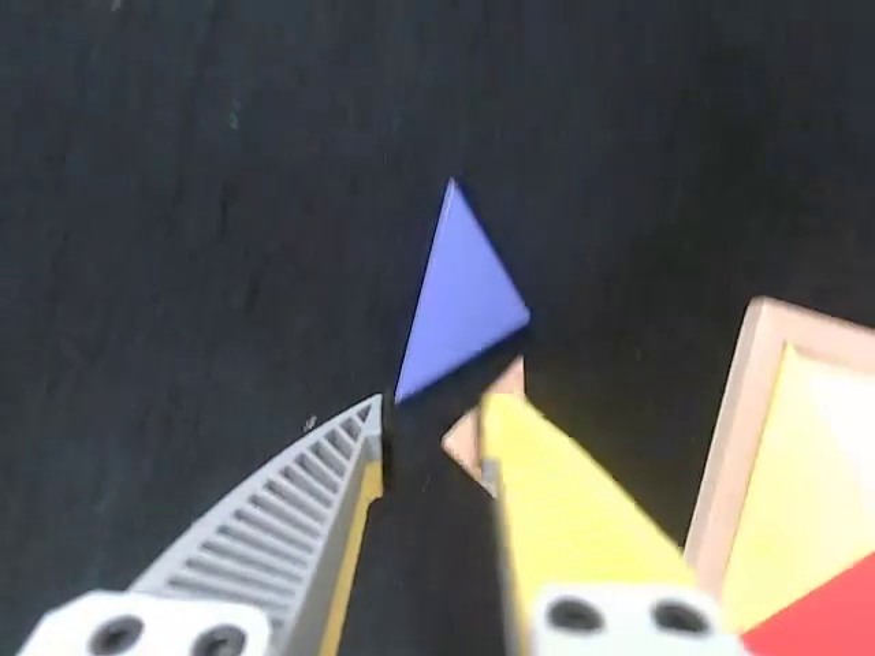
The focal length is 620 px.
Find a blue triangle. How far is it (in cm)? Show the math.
Position in the image: (469, 308)
Endpoints: (422, 291), (528, 317)
Size in the image = sqrt((528 - 422)^2 + (317 - 291)^2) = 109 px
True size ≈ 3.3 cm
Depth = focal length * true size / size in the image = 620 * 3.3 / 109 = 18.8 cm
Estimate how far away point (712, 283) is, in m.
0.195
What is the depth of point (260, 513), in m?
0.092
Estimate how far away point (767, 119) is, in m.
0.197
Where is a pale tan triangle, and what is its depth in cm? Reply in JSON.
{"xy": [460, 443], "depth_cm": 18.9}
